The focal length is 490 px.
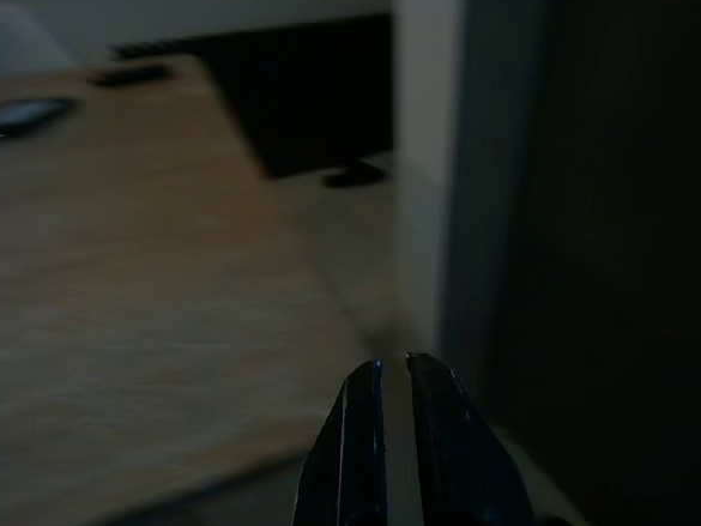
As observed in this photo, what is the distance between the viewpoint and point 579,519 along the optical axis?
818 mm

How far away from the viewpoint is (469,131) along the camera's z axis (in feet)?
2.10

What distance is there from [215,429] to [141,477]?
0.078 feet

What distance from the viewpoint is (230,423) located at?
0.15 m

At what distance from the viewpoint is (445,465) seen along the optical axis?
0.07 metres

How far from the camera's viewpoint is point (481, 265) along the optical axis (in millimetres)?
804

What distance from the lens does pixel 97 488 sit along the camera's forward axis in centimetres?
13.8

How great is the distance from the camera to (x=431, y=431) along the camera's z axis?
0.256 feet

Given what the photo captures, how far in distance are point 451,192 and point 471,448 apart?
64.2cm

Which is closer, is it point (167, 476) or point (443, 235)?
point (167, 476)

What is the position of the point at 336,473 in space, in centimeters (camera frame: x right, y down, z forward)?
(-0.2, 3.2, 7.2)

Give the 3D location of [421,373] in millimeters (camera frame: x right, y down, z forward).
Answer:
(14, 22, 95)

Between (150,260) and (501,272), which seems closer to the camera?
(150,260)

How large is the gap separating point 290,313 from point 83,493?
0.09m

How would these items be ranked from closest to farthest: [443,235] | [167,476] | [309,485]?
1. [309,485]
2. [167,476]
3. [443,235]

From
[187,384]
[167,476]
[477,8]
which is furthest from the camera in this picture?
[477,8]

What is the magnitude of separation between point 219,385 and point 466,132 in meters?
0.56

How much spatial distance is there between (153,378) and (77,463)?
3.5 cm

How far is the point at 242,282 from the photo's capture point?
0.22m

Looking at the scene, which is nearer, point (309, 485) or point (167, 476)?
point (309, 485)

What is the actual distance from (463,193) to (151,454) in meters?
0.62

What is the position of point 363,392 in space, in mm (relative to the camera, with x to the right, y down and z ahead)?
(3, 25, 91)

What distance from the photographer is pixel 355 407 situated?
0.09m
